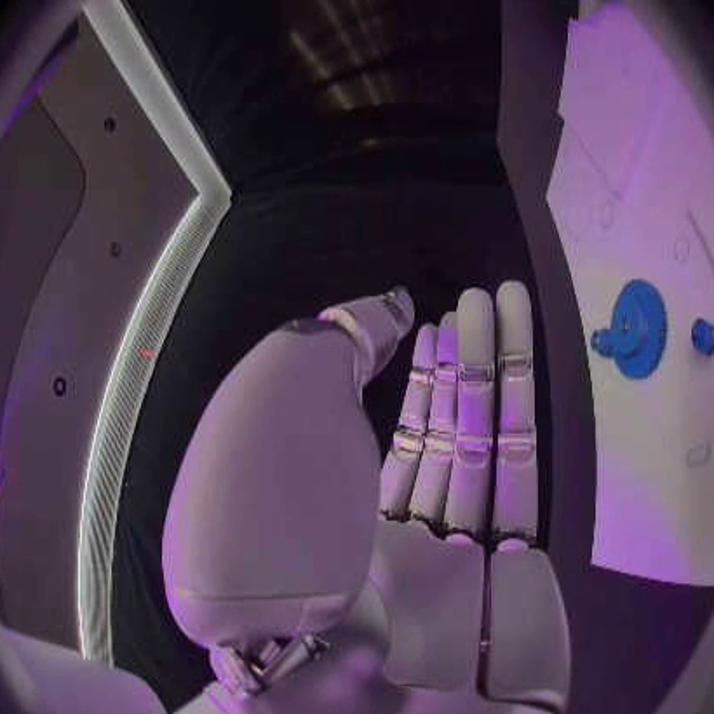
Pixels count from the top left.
The estimated depth of pixel (274, 188) from the camera is 113.0 cm.
The camera's distance to pixel (204, 183) is greater than its distance to pixel (255, 251) by 20.4 cm.
In terms of distance to the camera, between pixel (235, 319) and pixel (175, 307) the larger belongs to pixel (175, 307).
The photo places pixel (256, 288) at a depth of 88.0 cm.
The distance between the lens and pixel (305, 277) is 79.9 cm.
Pixel (175, 307) and pixel (204, 183) are 65.2 cm apart.
